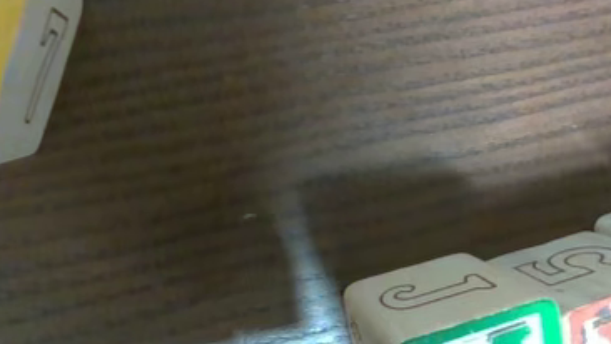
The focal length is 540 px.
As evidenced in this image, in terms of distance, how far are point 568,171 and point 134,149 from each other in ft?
0.30

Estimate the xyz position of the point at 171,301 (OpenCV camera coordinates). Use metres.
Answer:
(-0.026, 0.025, 0.104)

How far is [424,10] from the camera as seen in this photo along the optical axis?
109 mm

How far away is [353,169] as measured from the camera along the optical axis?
0.357ft

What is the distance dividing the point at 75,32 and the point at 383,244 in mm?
70

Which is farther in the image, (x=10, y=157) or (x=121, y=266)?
(x=121, y=266)

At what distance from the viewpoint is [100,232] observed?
10.0 centimetres

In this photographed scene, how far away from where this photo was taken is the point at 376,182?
110 mm

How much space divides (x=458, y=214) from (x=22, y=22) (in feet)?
0.28

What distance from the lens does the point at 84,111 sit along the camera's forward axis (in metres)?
0.10

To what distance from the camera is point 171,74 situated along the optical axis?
0.328 feet

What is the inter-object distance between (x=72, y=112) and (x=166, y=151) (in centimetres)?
1.7

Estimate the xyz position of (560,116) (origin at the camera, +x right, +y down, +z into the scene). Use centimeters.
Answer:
(5.4, -1.2, 11.8)

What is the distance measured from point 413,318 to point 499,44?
2.36 inches

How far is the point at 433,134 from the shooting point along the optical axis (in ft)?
0.37

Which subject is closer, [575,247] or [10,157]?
[10,157]

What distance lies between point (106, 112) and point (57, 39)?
16 millimetres

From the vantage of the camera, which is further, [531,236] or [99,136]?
[531,236]

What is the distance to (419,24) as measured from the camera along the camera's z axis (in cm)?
10.9

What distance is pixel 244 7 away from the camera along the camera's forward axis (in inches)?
4.00

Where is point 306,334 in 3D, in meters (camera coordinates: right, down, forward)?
(0.000, 0.034, 0.110)
